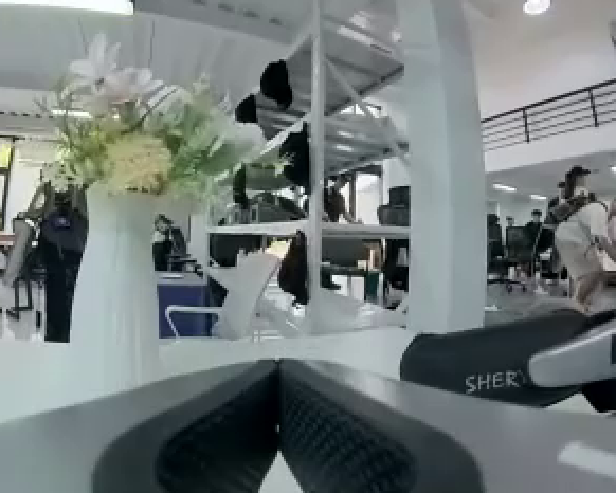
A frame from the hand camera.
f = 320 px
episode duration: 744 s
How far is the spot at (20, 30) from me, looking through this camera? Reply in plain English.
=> Around 6.9 ft.
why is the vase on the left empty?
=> It isn't empty, it holds flowers.
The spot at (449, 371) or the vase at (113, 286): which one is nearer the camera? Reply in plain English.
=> That's the spot at (449, 371).
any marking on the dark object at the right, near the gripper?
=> Yes, it has light lettering on it, with "SHER" readable.
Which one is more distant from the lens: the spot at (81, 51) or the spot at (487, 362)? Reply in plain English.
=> Looks like the spot at (81, 51).
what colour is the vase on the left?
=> The vase is white.
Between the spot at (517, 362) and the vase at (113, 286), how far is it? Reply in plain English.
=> They're about 1.1 ft apart.
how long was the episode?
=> The episode lasted 744 s.
